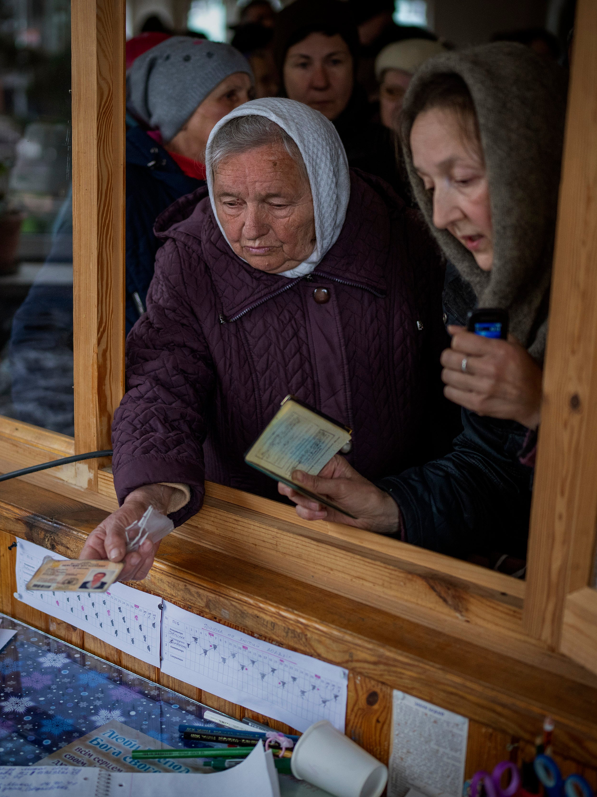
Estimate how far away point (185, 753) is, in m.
1.397
